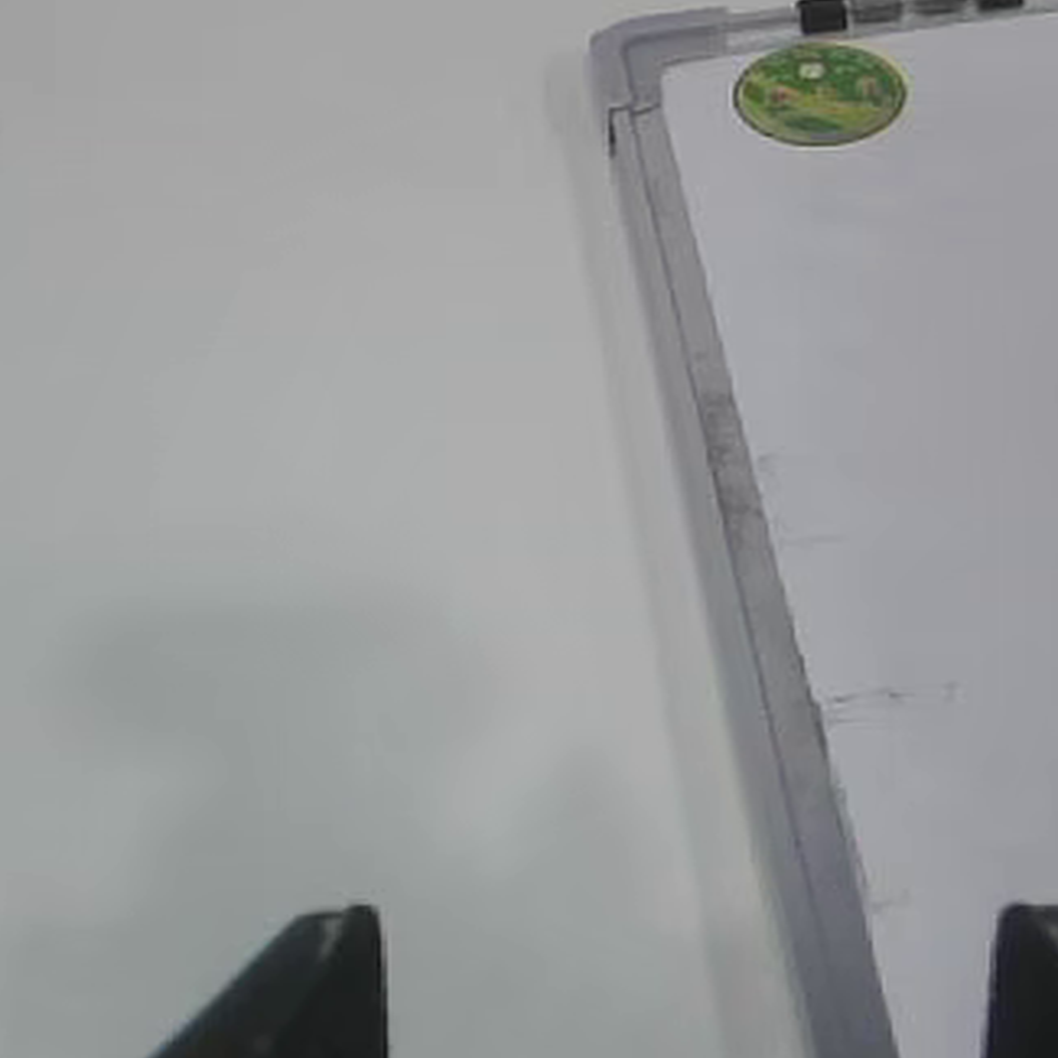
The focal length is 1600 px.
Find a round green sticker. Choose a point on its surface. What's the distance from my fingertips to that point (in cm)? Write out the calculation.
Where the fingertips would meet: pixel (684, 1022), depth ≈ 12.0 cm
Round green sticker: pixel (818, 99), depth ≈ 50.7 cm
Forward = object depth − fingertip depth = 50.7 − 12.0 = 38.7 cm
Right of the fingertips ≈ 5.0 cm
Down from the fingertips ≈ -19.0 cm
Straight-line distance = √(forward² + right² + down²) = √(38.7² + 5.0² + (-19.0)²) = 43.4 cm
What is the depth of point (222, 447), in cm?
43.7
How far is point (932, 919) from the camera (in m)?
0.334
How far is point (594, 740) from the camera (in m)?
0.371
